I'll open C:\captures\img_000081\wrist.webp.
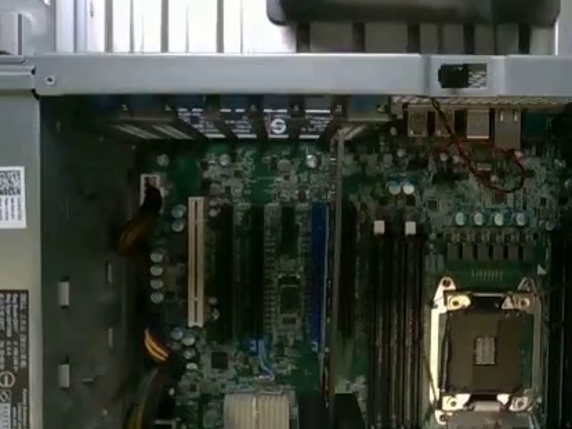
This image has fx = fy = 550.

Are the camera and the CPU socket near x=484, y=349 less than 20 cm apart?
Nope.
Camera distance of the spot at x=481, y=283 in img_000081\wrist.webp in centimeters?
37.6
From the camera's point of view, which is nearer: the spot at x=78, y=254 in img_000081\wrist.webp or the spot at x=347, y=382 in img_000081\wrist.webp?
spot at x=78, y=254 in img_000081\wrist.webp
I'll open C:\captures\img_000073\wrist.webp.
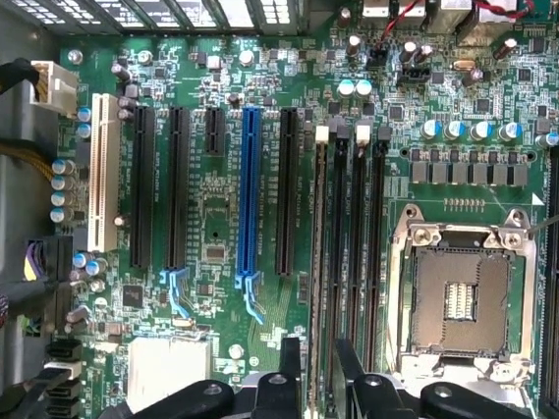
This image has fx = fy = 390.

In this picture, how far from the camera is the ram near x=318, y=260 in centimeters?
21.3
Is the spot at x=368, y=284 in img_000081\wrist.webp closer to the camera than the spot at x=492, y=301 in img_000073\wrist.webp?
Nope.
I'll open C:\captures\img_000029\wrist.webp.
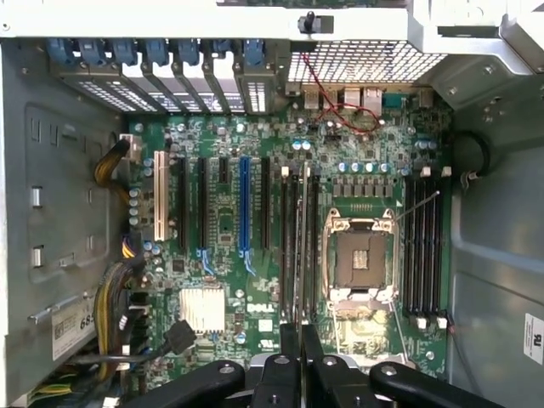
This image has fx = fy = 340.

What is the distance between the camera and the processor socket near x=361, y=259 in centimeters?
33.8
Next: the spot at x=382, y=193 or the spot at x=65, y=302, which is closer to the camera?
spot at x=65, y=302
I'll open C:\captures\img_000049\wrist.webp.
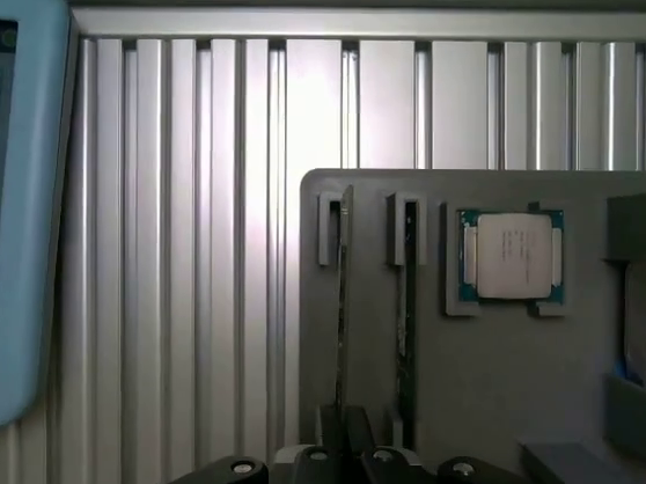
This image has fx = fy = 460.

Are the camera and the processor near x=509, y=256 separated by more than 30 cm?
Nope.
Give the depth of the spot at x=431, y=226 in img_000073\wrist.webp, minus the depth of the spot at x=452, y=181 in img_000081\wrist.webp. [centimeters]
-16.8
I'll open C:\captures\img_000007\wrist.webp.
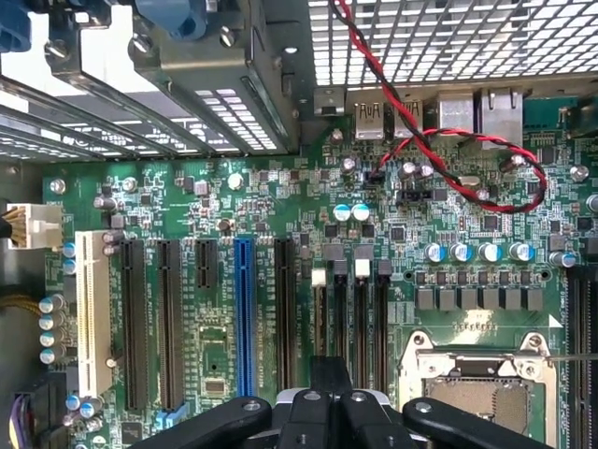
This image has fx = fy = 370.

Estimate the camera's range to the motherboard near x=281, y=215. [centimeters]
19.3
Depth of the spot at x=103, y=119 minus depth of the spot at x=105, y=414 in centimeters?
-7.6
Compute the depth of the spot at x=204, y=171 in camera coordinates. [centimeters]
19.6
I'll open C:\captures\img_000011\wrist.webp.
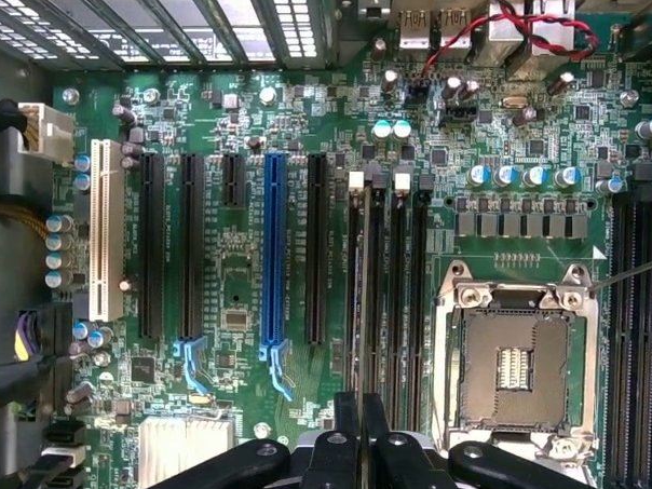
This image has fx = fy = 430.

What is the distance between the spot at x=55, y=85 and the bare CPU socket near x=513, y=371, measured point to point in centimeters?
26.8
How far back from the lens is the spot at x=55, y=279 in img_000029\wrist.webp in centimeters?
23.1
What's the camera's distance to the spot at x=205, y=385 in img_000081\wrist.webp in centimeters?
37.8
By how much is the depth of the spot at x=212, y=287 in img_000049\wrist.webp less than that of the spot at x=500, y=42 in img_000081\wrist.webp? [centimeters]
14.6
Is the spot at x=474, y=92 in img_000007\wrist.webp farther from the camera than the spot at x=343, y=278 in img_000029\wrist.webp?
Nope.
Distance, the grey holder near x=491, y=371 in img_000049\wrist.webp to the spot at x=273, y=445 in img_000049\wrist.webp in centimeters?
12.3
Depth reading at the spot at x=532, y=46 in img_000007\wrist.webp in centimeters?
12.0
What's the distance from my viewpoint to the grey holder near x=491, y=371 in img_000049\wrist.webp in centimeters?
24.0
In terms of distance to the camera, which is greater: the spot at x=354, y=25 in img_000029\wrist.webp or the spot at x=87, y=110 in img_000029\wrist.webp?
spot at x=87, y=110 in img_000029\wrist.webp
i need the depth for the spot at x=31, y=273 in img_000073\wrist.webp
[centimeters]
18.9
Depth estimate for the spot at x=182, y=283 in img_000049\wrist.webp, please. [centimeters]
24.3
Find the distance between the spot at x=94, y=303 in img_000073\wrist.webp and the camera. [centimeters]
22.8
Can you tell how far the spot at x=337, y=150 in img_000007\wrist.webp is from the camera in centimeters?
19.0
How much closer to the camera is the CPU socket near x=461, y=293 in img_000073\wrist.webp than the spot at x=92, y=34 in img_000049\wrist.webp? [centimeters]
3.6
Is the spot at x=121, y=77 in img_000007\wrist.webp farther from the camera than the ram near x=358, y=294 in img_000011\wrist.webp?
Nope.
